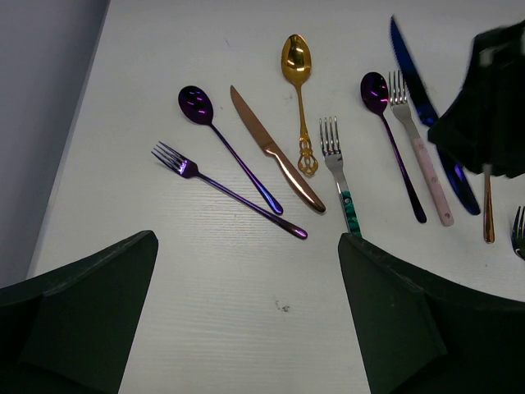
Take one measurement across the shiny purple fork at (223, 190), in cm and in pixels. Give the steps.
Physical size ≈ 21.4 cm
Edge pixels: (154, 148), (298, 237)
Size in pixels = √((298 - 154)² + (237 - 148)²) = 169 px
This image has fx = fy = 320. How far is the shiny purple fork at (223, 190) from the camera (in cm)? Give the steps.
Depth = focal length · physical size / size in pixels = 320 · 21.4 / 169 = 40.5 cm
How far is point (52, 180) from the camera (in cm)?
41.9
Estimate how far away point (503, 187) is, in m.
0.389
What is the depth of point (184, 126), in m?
0.423
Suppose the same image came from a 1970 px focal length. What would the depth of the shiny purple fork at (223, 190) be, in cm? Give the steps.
Depth = focal length · physical size / size in pixels = 1970 · 21.4 / 169 = 249.5 cm
